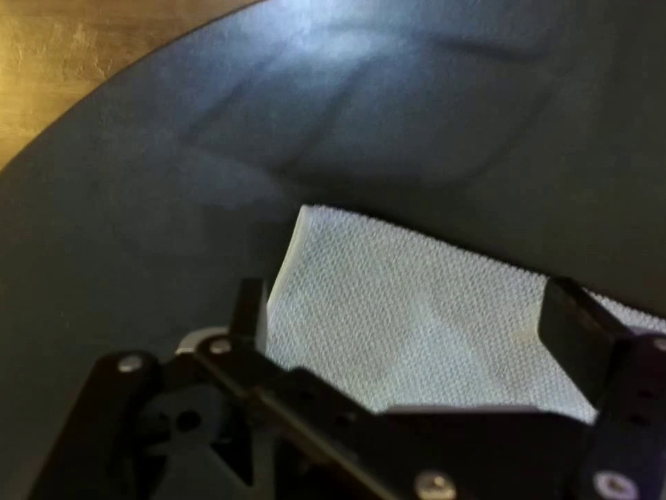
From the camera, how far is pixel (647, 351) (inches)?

Around 4.6 in.

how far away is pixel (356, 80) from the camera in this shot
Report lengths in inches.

Around 13.0 in.

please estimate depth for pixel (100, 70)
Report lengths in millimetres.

Around 1027 mm.

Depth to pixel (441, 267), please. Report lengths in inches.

Around 13.8 in.

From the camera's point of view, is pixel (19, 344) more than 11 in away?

Yes.

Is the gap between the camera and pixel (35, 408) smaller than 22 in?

Yes.

